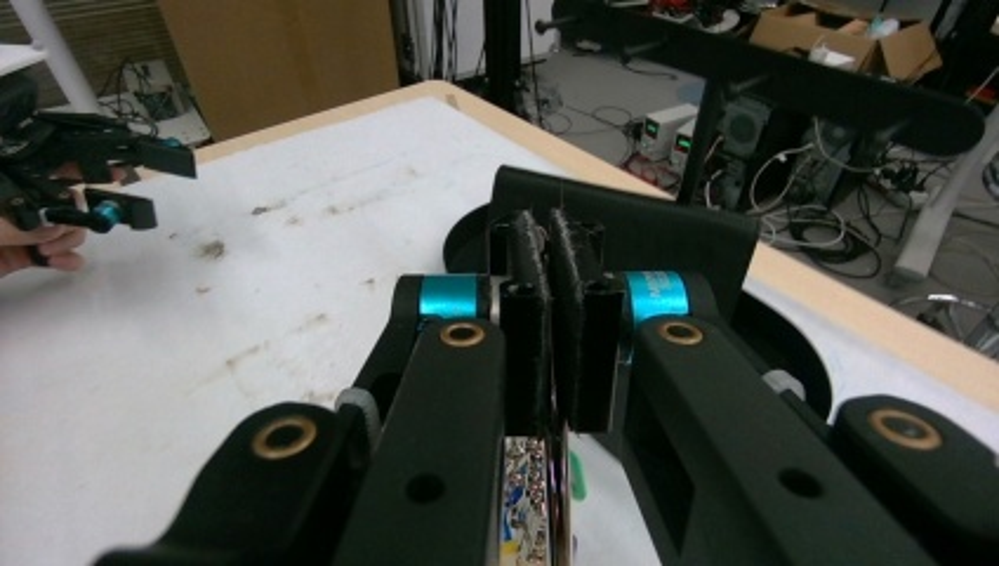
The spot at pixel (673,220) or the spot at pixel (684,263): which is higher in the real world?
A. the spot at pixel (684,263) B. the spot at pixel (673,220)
B
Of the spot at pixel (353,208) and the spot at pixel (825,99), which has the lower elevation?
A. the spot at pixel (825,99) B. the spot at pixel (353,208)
B
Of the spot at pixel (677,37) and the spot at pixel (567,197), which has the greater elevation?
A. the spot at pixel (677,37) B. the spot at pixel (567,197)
A
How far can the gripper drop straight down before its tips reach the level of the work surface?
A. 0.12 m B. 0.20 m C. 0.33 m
B
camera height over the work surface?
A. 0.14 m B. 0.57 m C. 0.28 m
C
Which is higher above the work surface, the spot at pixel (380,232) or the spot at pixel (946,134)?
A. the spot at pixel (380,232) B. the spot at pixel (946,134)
B
